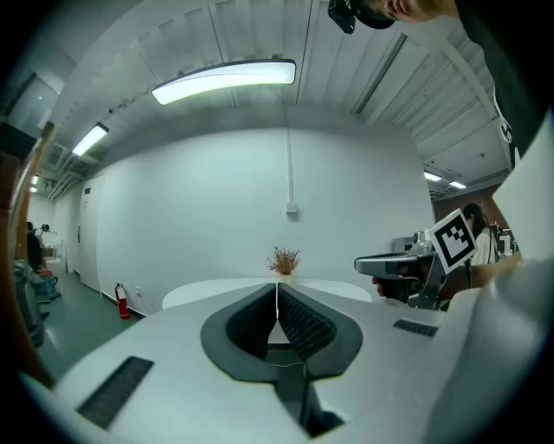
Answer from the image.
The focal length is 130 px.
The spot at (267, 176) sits 1.153 metres from the camera.
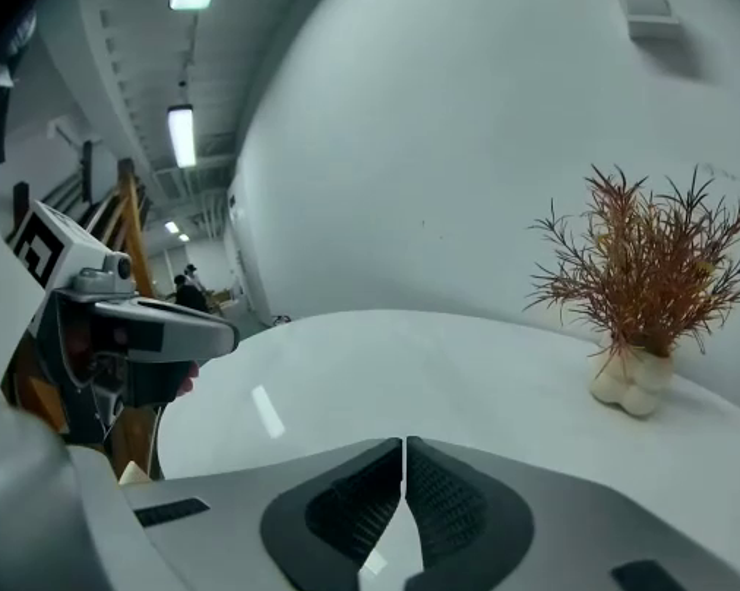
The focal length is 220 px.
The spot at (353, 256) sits 0.873 metres from the camera.
